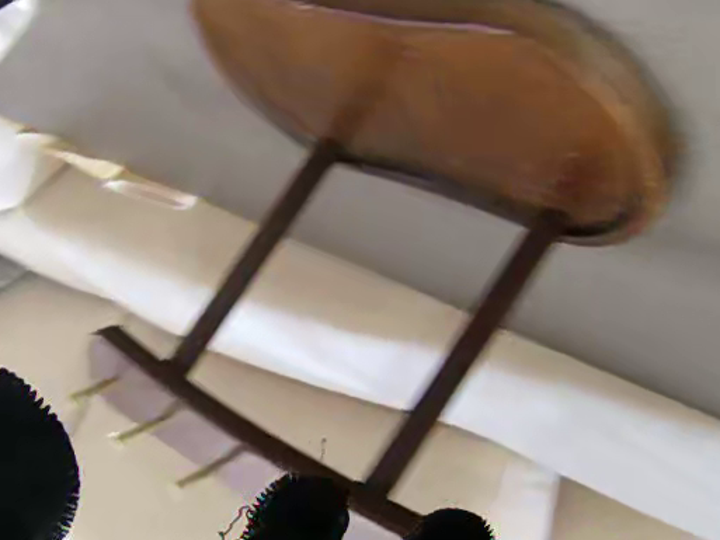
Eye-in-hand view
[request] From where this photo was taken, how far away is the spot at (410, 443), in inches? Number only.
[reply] 12.2
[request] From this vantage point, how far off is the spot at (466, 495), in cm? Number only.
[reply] 45.3
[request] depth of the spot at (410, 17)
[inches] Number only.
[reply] 11.0
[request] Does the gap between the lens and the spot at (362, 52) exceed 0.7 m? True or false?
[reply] False.
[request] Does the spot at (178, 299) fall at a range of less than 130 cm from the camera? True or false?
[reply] True.
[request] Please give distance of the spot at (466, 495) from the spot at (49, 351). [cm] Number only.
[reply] 34.2
